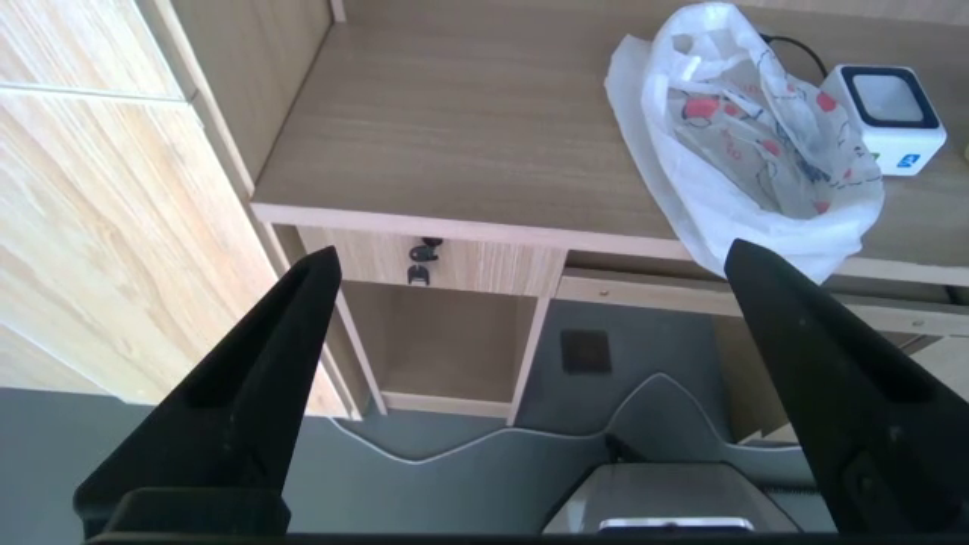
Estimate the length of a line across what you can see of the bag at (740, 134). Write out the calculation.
Real size ≈ 28.4 cm
Opposite edges: (658, 35), (844, 260)
Size in pixels = √((844 - 658)² + (260 - 35)²) = 292 px
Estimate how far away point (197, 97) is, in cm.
37.4
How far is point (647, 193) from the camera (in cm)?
50.5
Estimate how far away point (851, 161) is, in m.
0.485
